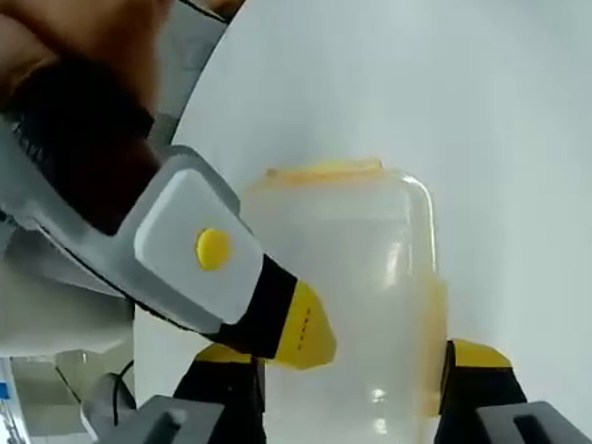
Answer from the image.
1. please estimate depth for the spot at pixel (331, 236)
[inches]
About 8 in.
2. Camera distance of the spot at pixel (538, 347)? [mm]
The spot at pixel (538, 347) sits about 123 mm away.
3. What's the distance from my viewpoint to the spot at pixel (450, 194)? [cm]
It's roughly 18 cm from the lens.
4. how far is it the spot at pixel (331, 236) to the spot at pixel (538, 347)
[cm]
Just about 18 cm.
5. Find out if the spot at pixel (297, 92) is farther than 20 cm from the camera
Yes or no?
Yes
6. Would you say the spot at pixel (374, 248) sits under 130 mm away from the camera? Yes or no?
No
